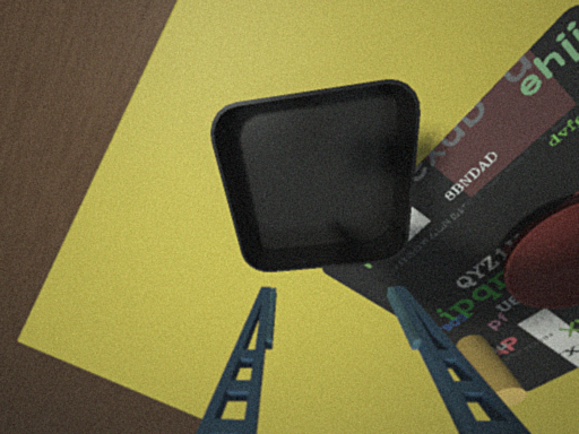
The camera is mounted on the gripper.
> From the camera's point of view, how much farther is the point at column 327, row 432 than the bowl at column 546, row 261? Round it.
17 cm
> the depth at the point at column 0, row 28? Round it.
95 cm
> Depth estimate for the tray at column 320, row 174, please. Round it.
22 cm
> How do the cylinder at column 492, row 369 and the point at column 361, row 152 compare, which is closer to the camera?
the point at column 361, row 152
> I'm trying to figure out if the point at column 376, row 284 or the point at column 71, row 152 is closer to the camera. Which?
the point at column 376, row 284
